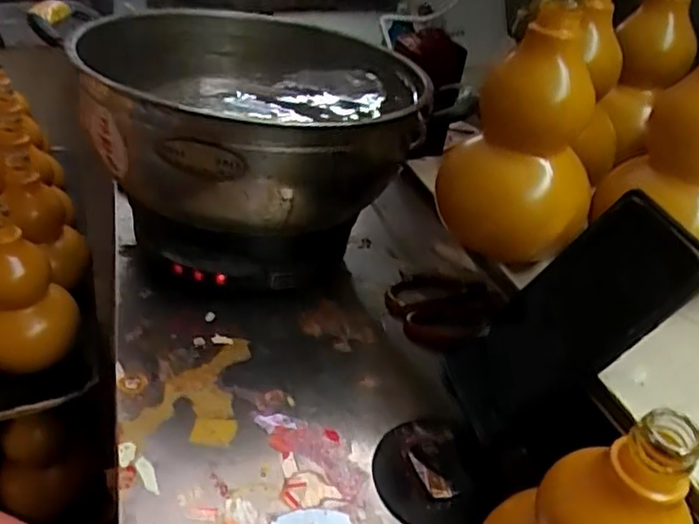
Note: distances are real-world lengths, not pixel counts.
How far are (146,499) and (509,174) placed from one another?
12.22 inches

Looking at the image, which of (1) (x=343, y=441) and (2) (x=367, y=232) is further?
(2) (x=367, y=232)

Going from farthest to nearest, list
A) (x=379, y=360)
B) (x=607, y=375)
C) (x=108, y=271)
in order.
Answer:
(x=108, y=271)
(x=379, y=360)
(x=607, y=375)

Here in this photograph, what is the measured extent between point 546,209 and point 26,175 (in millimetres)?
511

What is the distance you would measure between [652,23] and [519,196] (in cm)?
22.3

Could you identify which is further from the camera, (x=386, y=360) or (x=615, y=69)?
(x=386, y=360)

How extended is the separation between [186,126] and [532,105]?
0.740ft

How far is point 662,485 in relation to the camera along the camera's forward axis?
276 mm

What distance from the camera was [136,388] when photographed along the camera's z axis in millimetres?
475

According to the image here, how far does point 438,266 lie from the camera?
649 millimetres

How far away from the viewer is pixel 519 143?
1.347 ft

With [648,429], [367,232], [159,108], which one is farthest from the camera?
[367,232]

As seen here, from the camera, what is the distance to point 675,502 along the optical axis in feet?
0.914

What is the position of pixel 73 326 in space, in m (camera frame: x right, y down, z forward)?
(-0.276, 0.064, 0.638)

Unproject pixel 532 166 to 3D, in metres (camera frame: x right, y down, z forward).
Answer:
(0.117, -0.061, 0.415)

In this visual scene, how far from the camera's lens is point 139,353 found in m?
0.524

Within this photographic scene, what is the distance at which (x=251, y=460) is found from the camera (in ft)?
1.444

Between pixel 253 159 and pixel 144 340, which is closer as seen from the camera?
pixel 253 159

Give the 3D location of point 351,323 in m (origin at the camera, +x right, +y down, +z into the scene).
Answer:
(0.002, 0.055, 0.574)

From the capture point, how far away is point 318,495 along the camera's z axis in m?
0.423

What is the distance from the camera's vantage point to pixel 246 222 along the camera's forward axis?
1.698 ft

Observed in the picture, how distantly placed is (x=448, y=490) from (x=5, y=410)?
16.66 inches

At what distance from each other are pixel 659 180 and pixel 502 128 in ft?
0.343
